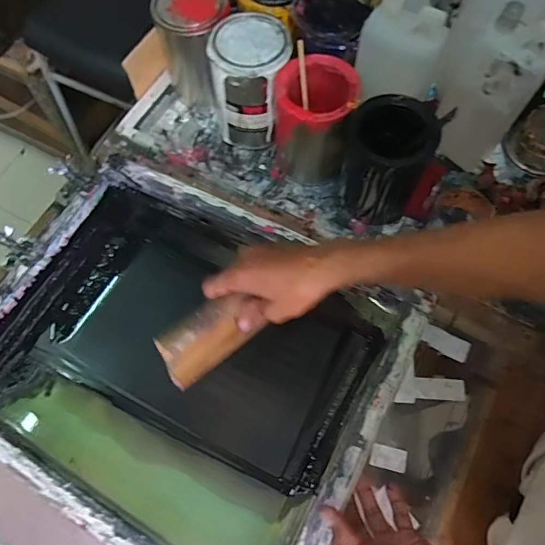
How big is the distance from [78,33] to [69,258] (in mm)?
553

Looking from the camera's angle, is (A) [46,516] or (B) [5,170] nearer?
(A) [46,516]

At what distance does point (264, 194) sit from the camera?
0.66 metres

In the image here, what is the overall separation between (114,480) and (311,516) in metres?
0.22

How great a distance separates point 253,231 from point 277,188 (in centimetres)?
12.8

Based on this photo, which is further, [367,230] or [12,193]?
[12,193]

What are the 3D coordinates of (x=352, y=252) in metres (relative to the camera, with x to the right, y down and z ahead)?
(0.071, -0.017, 0.384)

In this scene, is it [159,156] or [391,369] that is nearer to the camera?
[391,369]

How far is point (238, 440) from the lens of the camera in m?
0.49

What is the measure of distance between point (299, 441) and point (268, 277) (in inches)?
8.27

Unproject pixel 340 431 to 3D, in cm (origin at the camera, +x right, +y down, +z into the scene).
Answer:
(7.7, 18.1, 48.1)

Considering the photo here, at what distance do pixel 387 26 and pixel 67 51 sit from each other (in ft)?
2.32

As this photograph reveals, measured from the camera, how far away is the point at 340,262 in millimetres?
383

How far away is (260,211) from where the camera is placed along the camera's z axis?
2.128 feet

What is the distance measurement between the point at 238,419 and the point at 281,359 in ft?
0.28

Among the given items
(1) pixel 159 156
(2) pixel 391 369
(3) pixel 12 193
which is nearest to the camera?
(2) pixel 391 369

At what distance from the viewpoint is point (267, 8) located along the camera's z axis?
2.014 ft

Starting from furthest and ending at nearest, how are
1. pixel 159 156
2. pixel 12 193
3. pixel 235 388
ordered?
pixel 12 193 > pixel 159 156 > pixel 235 388

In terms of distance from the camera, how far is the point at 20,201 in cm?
153.6

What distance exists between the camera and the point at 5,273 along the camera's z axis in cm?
60.4

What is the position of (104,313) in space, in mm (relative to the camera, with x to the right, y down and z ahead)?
(-219, 54, 564)

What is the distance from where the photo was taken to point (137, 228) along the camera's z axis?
628 mm

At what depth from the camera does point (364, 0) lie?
63.7 centimetres
